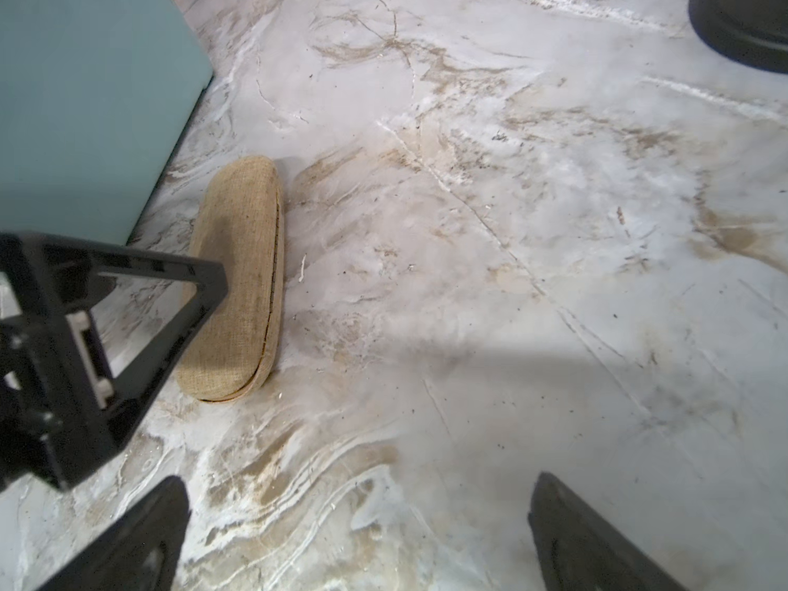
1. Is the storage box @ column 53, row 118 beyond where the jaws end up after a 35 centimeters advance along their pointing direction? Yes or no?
no
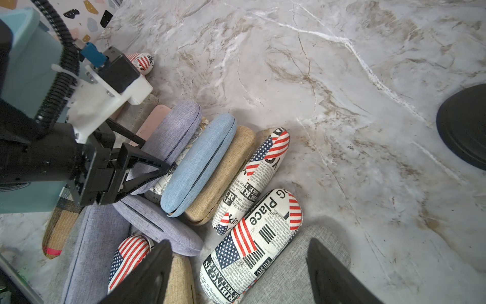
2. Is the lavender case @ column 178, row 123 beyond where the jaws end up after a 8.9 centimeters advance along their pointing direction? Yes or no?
yes
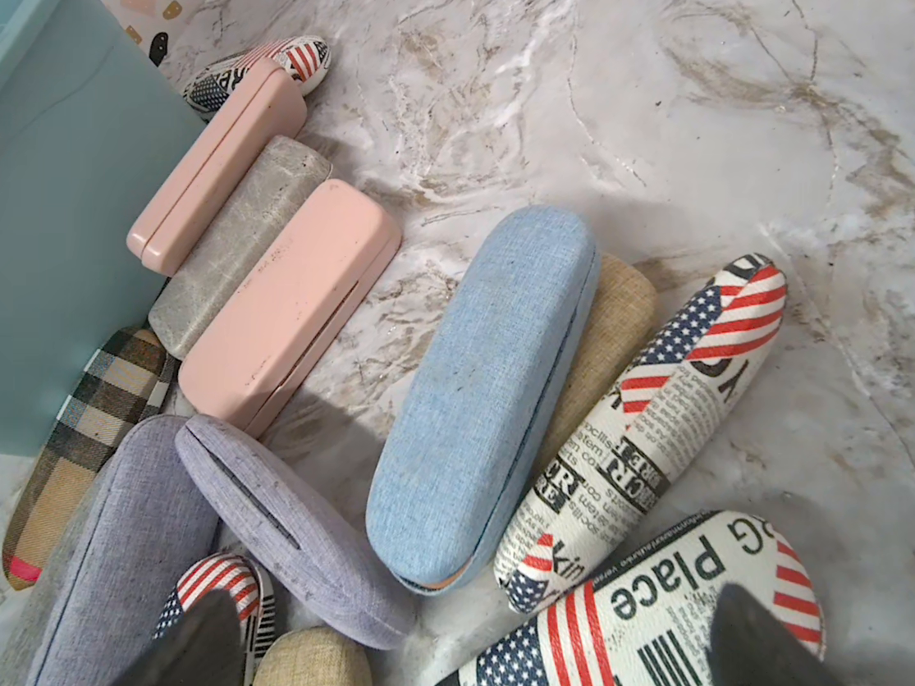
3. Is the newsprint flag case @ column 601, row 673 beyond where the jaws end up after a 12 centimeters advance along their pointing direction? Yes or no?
no
